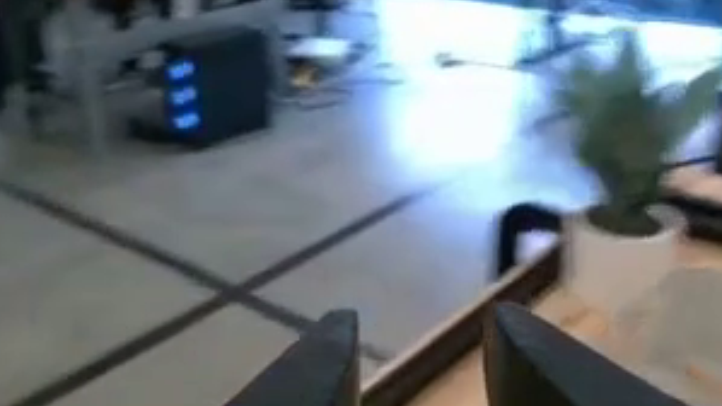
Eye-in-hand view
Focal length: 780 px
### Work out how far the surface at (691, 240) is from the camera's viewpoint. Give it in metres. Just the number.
0.84

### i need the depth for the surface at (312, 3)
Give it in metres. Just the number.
4.89

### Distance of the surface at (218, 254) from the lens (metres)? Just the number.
2.62

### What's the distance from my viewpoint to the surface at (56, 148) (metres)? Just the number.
3.63

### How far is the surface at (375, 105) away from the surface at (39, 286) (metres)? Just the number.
2.15

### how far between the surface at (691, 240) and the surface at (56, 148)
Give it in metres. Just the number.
3.32

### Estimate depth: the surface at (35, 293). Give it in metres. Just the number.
2.42

